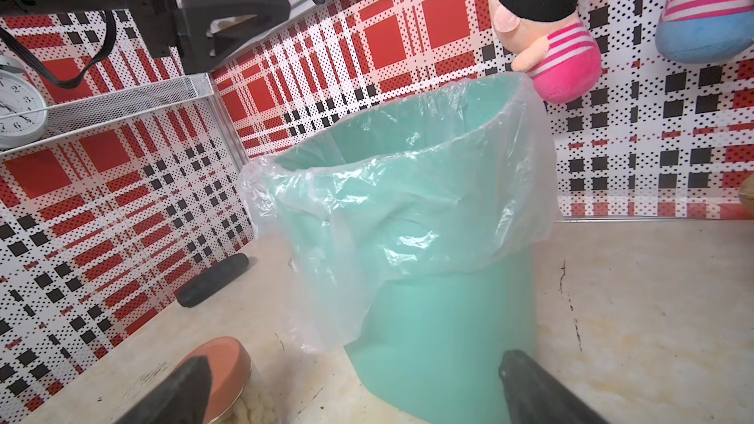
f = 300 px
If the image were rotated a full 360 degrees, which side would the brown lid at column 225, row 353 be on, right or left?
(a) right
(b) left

(b)

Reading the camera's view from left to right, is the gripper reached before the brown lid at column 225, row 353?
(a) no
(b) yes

(a)

